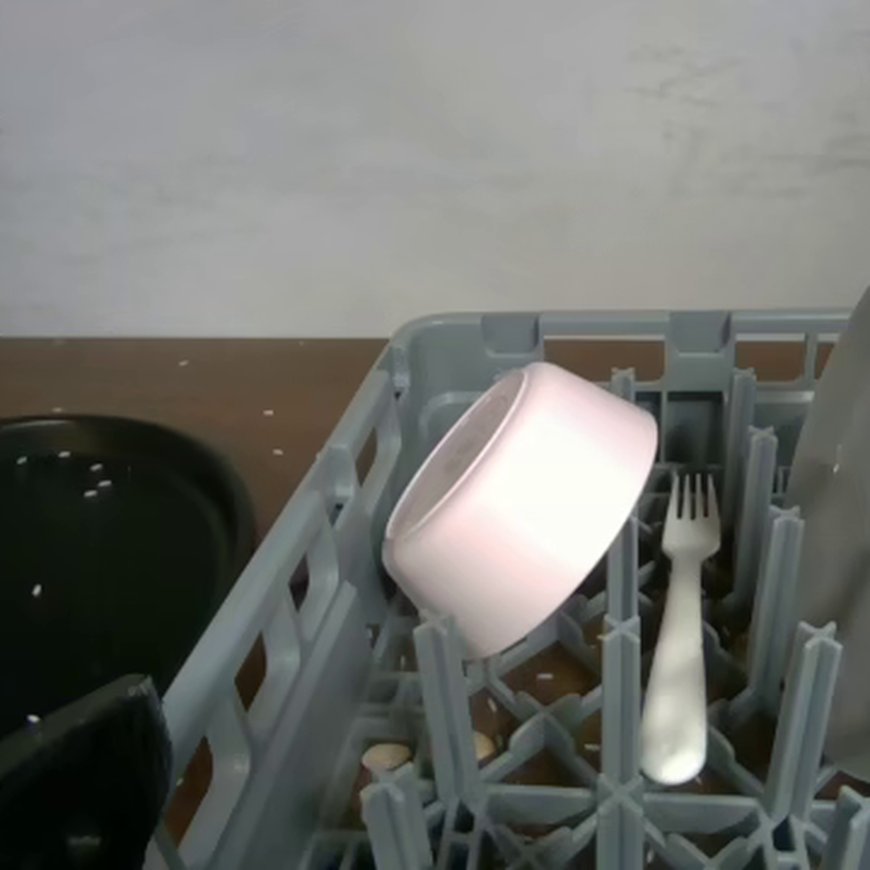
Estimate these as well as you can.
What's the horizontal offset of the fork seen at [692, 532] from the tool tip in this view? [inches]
right by 2.7
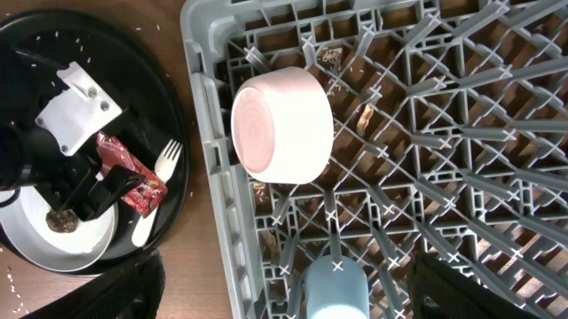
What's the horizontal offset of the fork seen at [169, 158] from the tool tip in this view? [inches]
left by 5.9
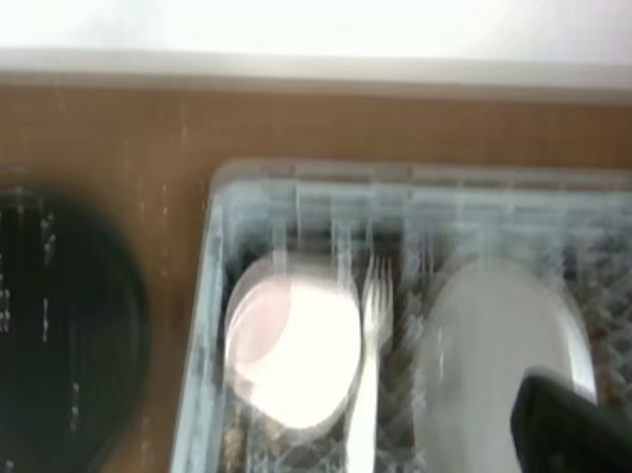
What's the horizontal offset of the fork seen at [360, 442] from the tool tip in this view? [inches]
right by 3.6
